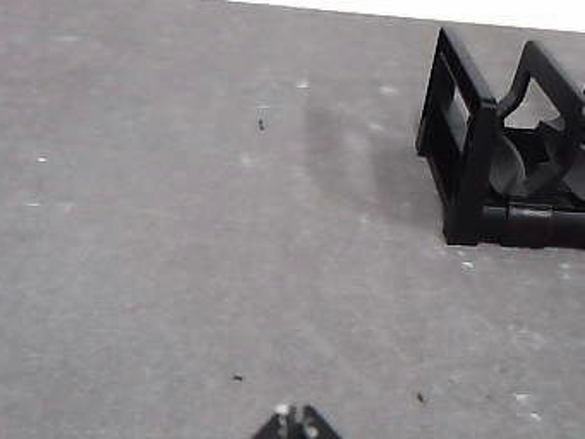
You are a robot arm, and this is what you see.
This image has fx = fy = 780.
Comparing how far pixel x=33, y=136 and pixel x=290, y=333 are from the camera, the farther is pixel x=33, y=136.
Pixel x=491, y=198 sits four hundred ten millimetres from the camera.
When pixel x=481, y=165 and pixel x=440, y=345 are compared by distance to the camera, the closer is pixel x=440, y=345.
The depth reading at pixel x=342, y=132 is five hundred fifteen millimetres.
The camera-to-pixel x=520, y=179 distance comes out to four hundred twenty-two millimetres.
